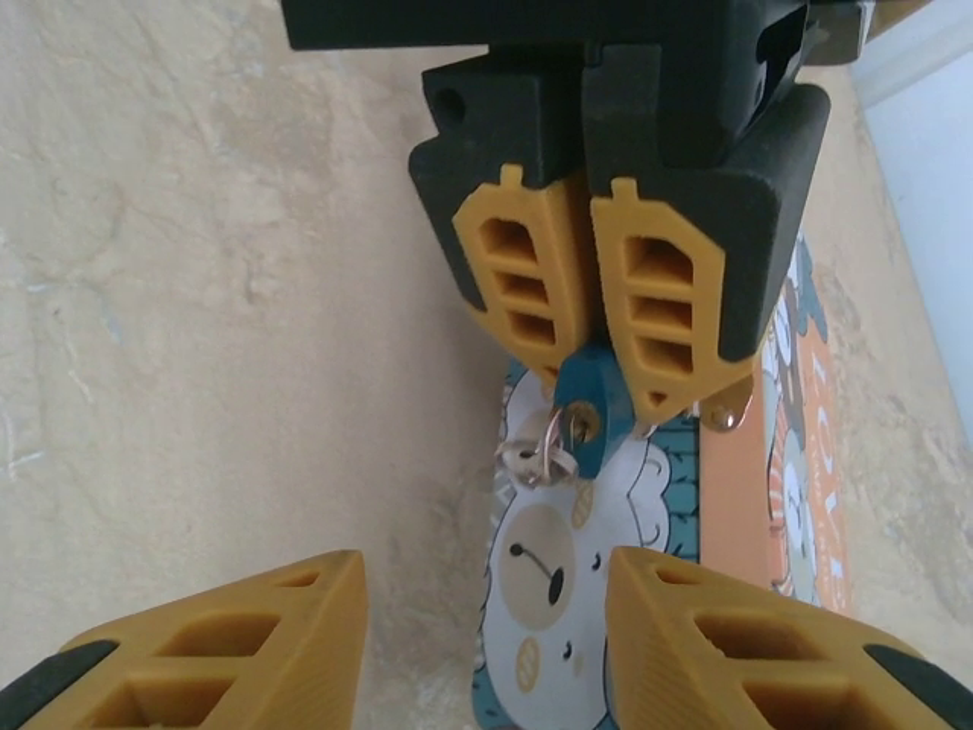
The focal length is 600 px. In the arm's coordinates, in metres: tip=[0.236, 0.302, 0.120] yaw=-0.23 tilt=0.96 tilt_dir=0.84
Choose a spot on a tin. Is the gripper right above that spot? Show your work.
Tin: pixel (555, 647)
Where the gripper would land: (286, 570)
Gap right in the image ≈ 0.049 m
Gap up in the image ≈ -0.017 m
Image right, in the arm's axes = (cos(yaw), sin(yaw)) = (cos(-0.23), sin(-0.23)) = (0.974, -0.228)
Image up, in the arm's axes = (-sin(yaw), cos(yaw)) = (0.228, 0.974)
Move = gap right × image right + gap up × image up = 0.049 × (0.974, -0.228) + (-0.017) × (0.228, 0.974) = (0.044, -0.028) m
New position = tip + move = (0.236, 0.302) + (0.044, -0.028) = (0.280, 0.274) m
Distance to move = √(0.044² + (-0.028)²) = 0.052 m
Lined up (within 0.02 m)? 0.052 ≥ 0.02, so no
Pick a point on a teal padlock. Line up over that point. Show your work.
Teal padlock: pixel (586, 399)
Where the gripper would land: (286, 570)
Gap right in the image ≈ 0.021 m
Gap up in the image ≈ 0.032 m
Image right, in the arm's axes = (cos(yaw), sin(yaw)) = (cos(-0.23), sin(-0.23)) = (0.974, -0.228)
Image up, in the arm's axes = (-sin(yaw), cos(yaw)) = (0.228, 0.974)
Move = gap right × image right + gap up × image up = 0.021 × (0.974, -0.228) + 0.032 × (0.228, 0.974) = (0.028, 0.026) m
New position = tip + move = (0.236, 0.302) + (0.028, 0.026) = (0.264, 0.328) m
Distance to move = √(0.028² + 0.026²) = 0.038 m
Already lined up (within 0.02 m)? 0.038 ≥ 0.02, so no
